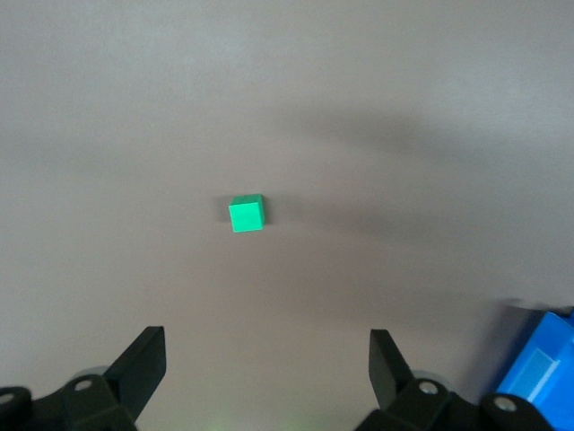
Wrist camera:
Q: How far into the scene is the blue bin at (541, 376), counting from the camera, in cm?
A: Its depth is about 44.7 centimeters.
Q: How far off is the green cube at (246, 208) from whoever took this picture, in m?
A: Approximately 0.408 meters.
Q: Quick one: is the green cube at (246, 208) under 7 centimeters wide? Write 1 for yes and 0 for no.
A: 1
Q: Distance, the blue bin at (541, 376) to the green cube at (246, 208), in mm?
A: I get 436 millimeters.
